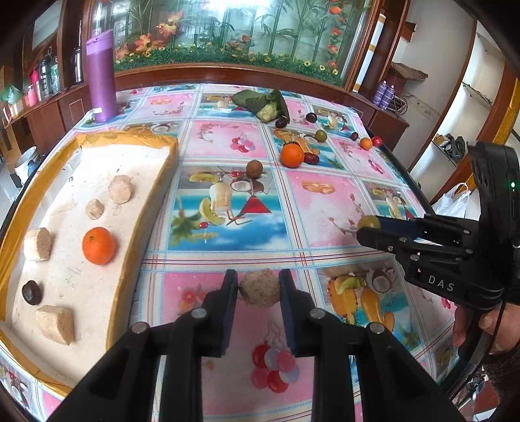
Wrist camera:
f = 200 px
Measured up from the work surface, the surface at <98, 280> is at 0.0 cm.
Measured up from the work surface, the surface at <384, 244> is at 6.5 cm.
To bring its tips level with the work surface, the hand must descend 4.4 cm.
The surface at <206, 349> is 8.9 cm above the work surface.
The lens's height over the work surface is 16.7 cm.
